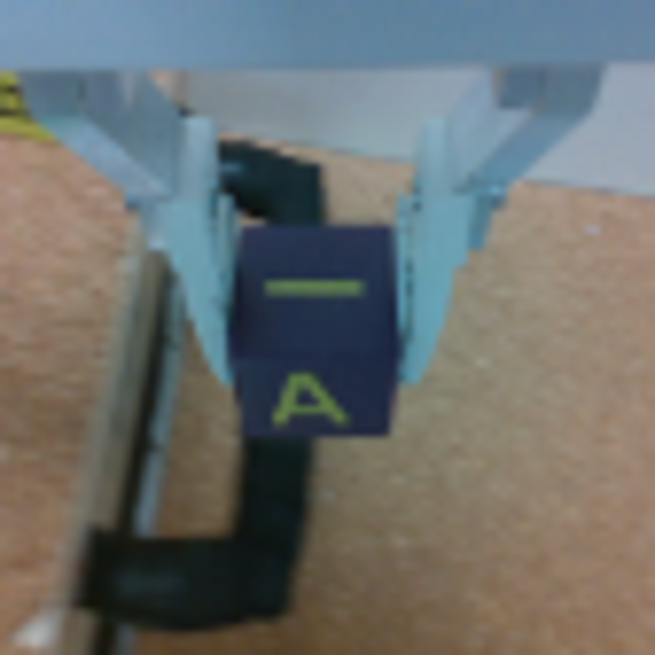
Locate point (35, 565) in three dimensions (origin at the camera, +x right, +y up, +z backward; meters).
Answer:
(-0.077, -0.061, -0.213)

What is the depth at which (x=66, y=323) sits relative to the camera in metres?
0.250

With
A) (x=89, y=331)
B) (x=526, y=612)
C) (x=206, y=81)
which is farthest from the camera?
(x=206, y=81)

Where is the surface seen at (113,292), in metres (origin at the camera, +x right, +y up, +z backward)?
(-0.070, 0.011, -0.259)

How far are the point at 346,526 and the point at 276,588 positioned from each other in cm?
16.7

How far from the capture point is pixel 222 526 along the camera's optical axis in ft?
1.484

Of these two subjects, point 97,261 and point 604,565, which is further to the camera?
point 604,565

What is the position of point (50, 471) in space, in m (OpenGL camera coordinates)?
(-0.078, -0.039, -0.225)

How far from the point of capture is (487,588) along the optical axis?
461 millimetres

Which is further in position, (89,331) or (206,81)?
(206,81)

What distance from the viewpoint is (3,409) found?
0.760 feet

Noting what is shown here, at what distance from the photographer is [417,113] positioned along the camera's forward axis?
0.564m

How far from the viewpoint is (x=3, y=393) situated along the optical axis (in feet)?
0.768

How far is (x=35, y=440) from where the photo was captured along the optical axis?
229mm

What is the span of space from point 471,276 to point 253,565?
0.321 m

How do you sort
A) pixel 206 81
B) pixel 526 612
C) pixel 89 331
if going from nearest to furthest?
pixel 89 331
pixel 526 612
pixel 206 81

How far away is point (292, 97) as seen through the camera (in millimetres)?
568

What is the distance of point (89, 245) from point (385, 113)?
346 mm

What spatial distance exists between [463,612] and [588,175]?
0.336 metres

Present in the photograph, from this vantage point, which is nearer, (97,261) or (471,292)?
(97,261)

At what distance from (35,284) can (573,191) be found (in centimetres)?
47.2

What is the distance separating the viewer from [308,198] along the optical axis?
0.388 metres

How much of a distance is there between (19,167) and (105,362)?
7.9cm
